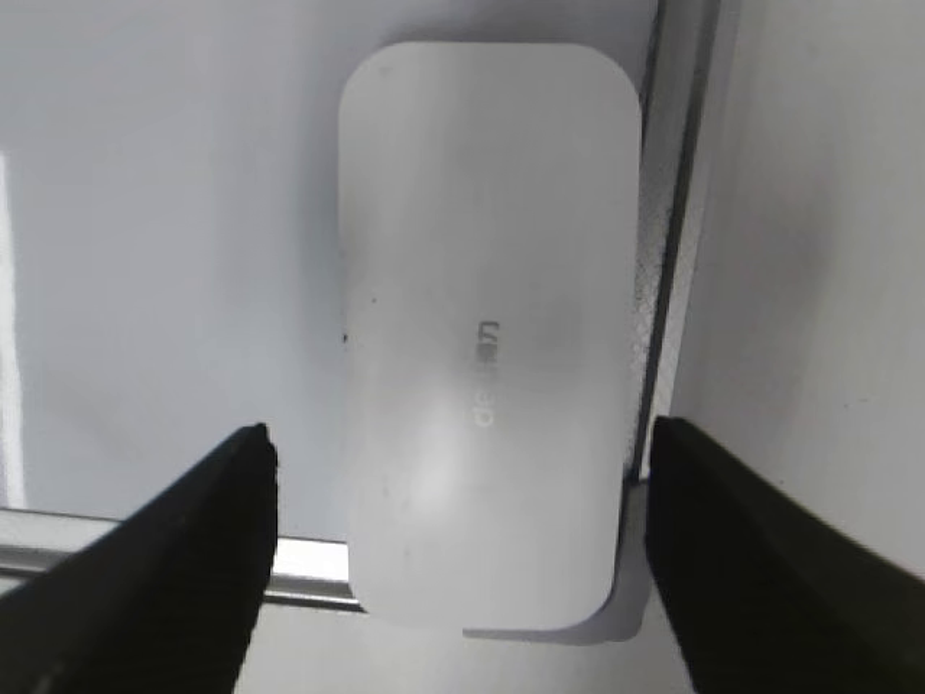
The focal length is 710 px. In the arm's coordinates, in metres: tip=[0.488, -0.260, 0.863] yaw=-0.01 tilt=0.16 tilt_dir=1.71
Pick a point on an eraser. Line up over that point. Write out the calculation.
Eraser: at (490, 333)
Going straight down, the gripper lands at: (459, 413)
Gap right in the picture ≈ 0.006 m
Gap up in the picture ≈ 0.016 m
Picture right, in the arm's axes = (cos(yaw), sin(yaw)) = (cos(-0.01), sin(-0.01)) = (1.000, -0.010)
Picture up, in the arm's axes = (-sin(yaw), cos(yaw)) = (0.010, 1.000)
Move = gap right * picture right + gap up * picture up = 0.006 * (1.000, -0.010) + 0.016 * (0.010, 1.000) = (0.006, 0.016) m
Target = tip + move = (0.488, -0.260) + (0.006, 0.016) = (0.494, -0.244) m
Distance to move = sqrt(0.006^2 + 0.016^2) = 0.017 m
Lined up before the move (within 0.02 m)? 0.017 < 0.02, so yes
